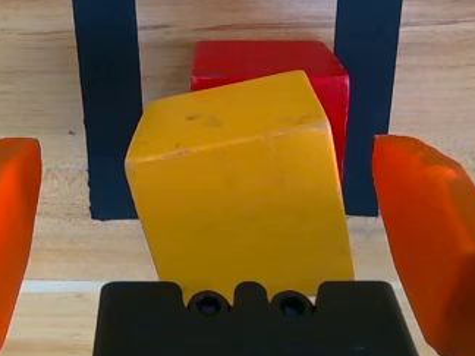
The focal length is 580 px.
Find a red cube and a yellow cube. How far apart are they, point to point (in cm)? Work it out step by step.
Red cube: at (247, 60), depth ≈ 16.3 cm
Yellow cube: at (236, 179), depth ≈ 11.2 cm
Gap across the image ≈ 3.0 cm
Depth gap = 16.3 − 11.2 = 5.1 cm
Straight-line distance = √(gap across the image² + depth gap²) = √(3.0² + 5.1²) = 5.9 cm
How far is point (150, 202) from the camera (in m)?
0.114
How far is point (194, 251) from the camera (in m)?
0.118
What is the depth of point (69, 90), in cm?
19.1
